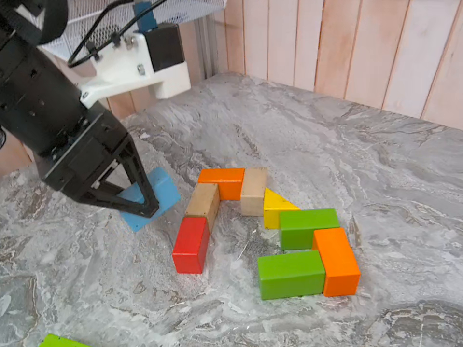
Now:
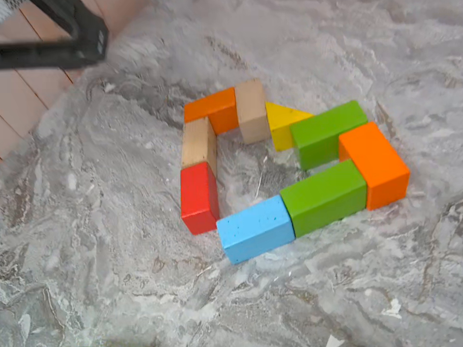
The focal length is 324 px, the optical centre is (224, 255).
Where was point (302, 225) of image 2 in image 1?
[268, 290]
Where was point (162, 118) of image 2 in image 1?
[180, 174]
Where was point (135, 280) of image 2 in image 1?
[116, 294]
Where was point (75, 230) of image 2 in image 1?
[77, 238]
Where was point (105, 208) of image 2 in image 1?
[109, 228]
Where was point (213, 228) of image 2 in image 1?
[195, 271]
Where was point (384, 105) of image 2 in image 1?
[357, 220]
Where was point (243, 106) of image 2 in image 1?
[247, 185]
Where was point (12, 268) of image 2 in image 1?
[10, 253]
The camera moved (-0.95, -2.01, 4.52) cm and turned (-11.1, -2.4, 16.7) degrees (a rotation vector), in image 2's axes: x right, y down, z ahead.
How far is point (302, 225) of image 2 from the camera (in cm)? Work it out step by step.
Same point in image 1: (268, 290)
Lens distortion: small
Corrected for the turn = (268, 290) rotated by (11.1, 2.4, -16.7) degrees = (281, 212)
Shift in x = 281 − 302 = -21 px
Pixels from centre = 281 − 224 = 57 px
Depth = (focal length × move right − pixels from centre × move ahead) / shift = (324 × (-0.95) − 57 × 4.52) / (-21) = (-307.8 − 257.64) / (-21) = -565.44 / (-21) = 26.9 cm
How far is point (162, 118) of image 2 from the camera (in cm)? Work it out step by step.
Same point in image 1: (180, 174)
Lens distortion: small, but non-square pixels can throw off triangulation
Depth ≈ 42.3 cm
